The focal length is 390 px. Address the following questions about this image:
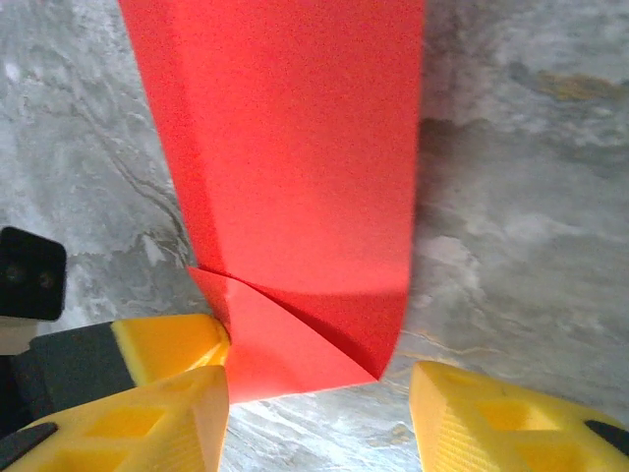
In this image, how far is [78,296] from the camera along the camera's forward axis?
377mm

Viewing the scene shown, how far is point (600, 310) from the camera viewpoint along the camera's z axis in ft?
0.232

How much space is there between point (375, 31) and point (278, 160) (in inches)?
1.63

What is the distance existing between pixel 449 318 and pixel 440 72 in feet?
0.185

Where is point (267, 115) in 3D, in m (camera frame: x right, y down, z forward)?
(-0.013, -0.032, 0.101)

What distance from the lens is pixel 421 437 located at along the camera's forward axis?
8.7 cm

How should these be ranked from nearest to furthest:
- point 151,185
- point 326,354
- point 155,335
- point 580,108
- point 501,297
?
point 580,108
point 501,297
point 326,354
point 155,335
point 151,185

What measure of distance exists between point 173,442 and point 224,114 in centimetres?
8.5

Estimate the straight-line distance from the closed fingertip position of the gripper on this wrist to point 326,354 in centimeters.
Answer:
3.4

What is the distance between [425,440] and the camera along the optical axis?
8.4 cm

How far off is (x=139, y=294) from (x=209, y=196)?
146 mm

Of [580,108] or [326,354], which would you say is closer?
[580,108]

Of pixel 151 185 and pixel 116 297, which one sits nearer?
pixel 151 185

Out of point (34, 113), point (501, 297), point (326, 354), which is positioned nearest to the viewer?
point (501, 297)

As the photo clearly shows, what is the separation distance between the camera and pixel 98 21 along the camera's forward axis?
6.19 inches

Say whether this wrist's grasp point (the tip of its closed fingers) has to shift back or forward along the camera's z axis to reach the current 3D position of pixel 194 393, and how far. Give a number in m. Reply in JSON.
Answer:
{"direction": "back", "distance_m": 0.018}

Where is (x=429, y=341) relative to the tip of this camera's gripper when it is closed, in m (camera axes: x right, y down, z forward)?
(0.029, -0.008, 0.007)

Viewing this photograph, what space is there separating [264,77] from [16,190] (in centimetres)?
42.1

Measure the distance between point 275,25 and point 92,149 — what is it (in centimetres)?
17.0

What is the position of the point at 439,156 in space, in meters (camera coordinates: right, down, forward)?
(0.026, -0.017, 0.081)

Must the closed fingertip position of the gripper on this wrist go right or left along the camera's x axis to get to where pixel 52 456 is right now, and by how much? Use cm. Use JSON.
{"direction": "left", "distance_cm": 4.0}

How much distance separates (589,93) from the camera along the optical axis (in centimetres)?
6.1

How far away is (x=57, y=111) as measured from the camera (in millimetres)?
230

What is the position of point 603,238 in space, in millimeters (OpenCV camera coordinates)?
(50, 0, 67)

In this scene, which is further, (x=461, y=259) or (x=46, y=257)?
(x=46, y=257)

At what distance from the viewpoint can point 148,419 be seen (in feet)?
0.236

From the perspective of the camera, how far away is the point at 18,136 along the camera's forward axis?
312mm
